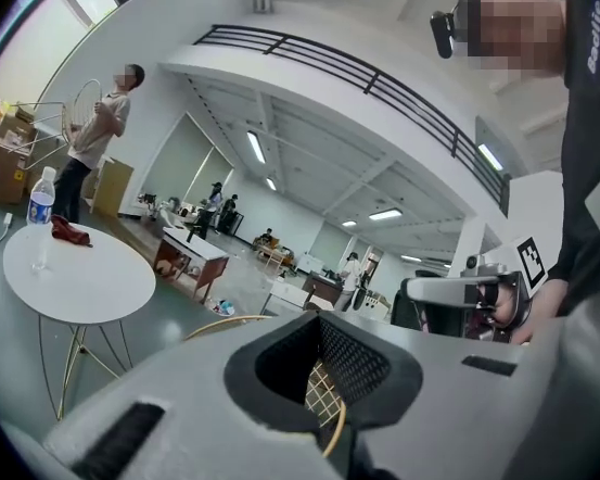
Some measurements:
### What's the distance from my viewpoint to the point at (375, 101), in cm? A rough figure will do.
138 centimeters

### What's the distance from my viewpoint to the point at (303, 226), in cm? A rough figure will do.
524 centimeters

### What's the distance from my viewpoint to the point at (409, 181), in cm? A rough figure will do.
213 centimeters

### What's the distance from my viewpoint to the point at (212, 130), in cm? A rough figure will do.
353 centimeters

### What's the distance from my viewpoint to the point at (426, 180), in cm? A rough figure will do.
158 centimeters

### What's the distance from my viewpoint to the point at (183, 169), in cm? A rough figure will do.
358 centimeters

